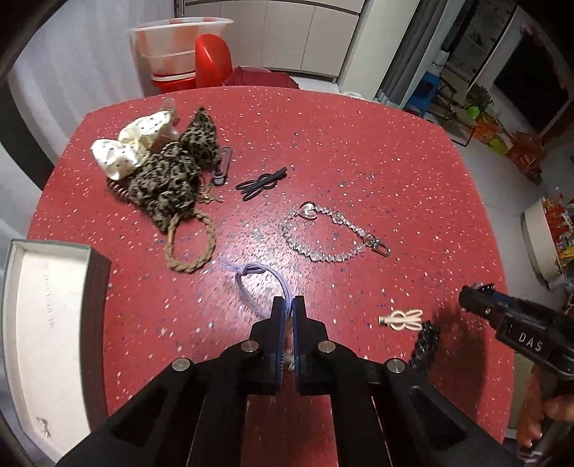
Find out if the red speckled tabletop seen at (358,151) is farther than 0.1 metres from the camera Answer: Yes
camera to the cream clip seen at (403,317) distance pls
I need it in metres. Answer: Somewhere near 0.184 metres.
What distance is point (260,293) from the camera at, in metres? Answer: It's 0.178 metres away.
